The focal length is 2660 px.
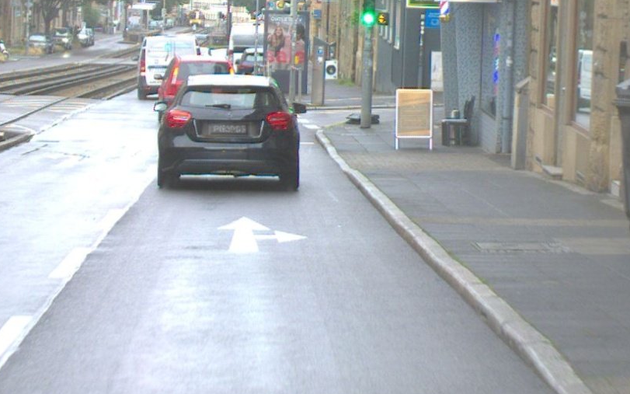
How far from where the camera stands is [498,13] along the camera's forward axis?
48304mm

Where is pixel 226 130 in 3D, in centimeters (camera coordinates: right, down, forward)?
(-107, -81, 3222)

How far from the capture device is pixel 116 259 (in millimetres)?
20421

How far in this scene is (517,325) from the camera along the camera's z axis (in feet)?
50.8

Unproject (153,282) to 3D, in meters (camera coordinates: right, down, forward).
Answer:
(-1.09, 0.57, 18.00)

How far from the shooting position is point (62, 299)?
16547mm

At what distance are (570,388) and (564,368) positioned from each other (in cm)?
74

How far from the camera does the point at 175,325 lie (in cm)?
1513

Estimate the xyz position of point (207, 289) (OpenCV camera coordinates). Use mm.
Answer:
(-702, 594, 17282)

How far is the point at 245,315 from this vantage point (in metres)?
15.8

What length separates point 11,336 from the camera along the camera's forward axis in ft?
47.0

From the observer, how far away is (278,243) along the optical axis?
22.2 m

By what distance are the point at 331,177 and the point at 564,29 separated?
22.8ft

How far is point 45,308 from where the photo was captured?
16127 mm

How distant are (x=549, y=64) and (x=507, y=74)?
408 cm

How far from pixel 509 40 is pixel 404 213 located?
2215cm
